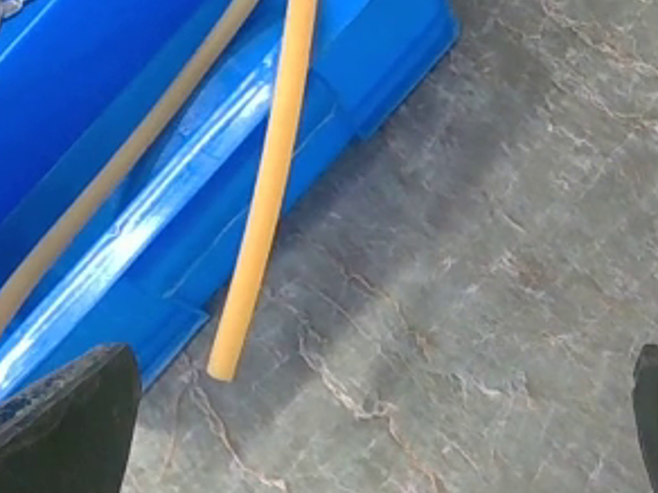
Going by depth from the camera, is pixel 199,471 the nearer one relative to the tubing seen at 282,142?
No.
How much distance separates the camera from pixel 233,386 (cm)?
30 centimeters.
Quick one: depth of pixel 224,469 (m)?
0.30 meters.
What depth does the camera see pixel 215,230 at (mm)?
255 millimeters.
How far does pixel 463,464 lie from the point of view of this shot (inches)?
11 inches.
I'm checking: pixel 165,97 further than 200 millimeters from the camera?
Yes.
